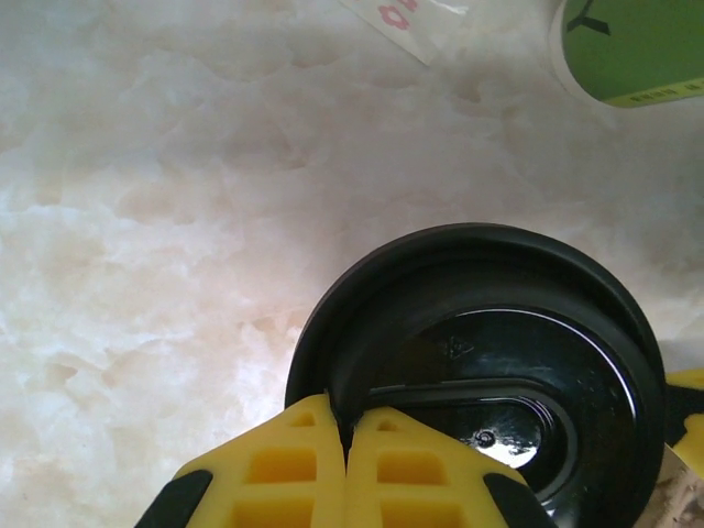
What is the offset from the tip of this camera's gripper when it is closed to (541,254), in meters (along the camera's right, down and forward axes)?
(0.042, -0.037, 0.001)

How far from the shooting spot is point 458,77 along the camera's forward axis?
198 millimetres

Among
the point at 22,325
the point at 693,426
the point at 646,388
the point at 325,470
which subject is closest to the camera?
the point at 325,470

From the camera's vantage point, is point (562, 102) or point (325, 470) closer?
point (325, 470)

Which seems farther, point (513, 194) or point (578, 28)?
point (513, 194)

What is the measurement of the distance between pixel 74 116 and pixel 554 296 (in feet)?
0.662

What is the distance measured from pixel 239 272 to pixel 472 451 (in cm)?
15.1

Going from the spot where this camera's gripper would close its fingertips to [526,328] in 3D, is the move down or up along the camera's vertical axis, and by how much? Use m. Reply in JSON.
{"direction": "up", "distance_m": 0.022}

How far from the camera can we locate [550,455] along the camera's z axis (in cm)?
9.8

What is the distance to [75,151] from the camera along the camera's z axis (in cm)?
18.8

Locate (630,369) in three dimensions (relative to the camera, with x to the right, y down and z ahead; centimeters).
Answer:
(5.8, 2.1, 8.8)

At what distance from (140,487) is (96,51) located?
0.203 metres

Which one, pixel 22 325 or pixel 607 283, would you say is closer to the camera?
pixel 607 283

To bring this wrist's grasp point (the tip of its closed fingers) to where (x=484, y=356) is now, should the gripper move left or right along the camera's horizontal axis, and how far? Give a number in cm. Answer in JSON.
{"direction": "right", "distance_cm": 2.8}

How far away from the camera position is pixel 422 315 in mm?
83

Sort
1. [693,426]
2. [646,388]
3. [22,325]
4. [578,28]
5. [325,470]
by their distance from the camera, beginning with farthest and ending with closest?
[22,325], [578,28], [693,426], [646,388], [325,470]

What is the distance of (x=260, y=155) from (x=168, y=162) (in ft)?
0.133

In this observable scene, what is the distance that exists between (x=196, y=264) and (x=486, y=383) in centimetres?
14.9

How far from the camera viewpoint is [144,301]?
0.199 meters

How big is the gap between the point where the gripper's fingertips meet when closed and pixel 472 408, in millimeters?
27

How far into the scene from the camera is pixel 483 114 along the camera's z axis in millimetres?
201

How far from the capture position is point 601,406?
0.301 feet

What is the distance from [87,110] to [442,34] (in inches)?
6.33

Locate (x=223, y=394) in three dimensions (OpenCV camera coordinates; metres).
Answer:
(-0.058, 0.061, 0.208)

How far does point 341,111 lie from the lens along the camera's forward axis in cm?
19.6

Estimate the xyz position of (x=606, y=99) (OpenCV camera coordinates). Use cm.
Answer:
(11.3, -7.3, 18.5)

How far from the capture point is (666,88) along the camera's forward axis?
0.511ft
